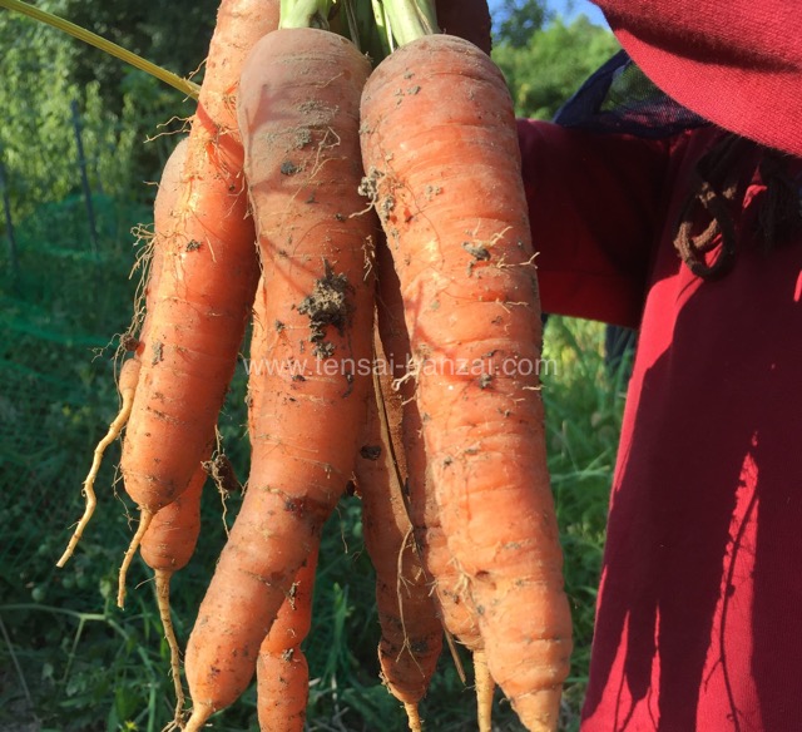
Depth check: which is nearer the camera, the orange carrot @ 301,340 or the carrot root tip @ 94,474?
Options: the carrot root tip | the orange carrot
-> the orange carrot
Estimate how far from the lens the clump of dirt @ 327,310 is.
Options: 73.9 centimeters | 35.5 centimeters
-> 35.5 centimeters
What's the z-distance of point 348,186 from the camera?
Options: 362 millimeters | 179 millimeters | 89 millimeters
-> 362 millimeters
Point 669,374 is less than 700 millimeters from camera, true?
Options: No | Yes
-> Yes
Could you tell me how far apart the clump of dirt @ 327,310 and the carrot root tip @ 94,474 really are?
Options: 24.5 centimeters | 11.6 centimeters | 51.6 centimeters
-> 11.6 centimeters
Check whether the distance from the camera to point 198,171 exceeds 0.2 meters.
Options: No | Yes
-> Yes
